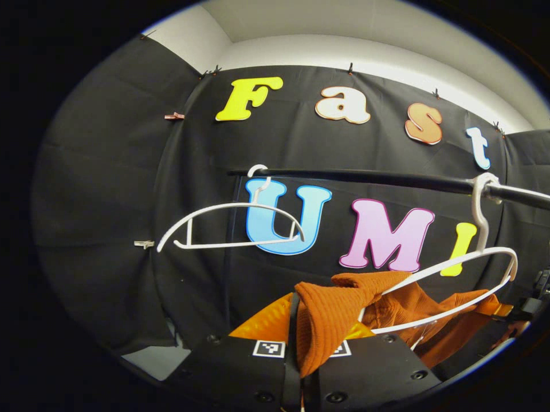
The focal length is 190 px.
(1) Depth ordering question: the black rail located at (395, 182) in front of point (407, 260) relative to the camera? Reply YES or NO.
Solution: YES.
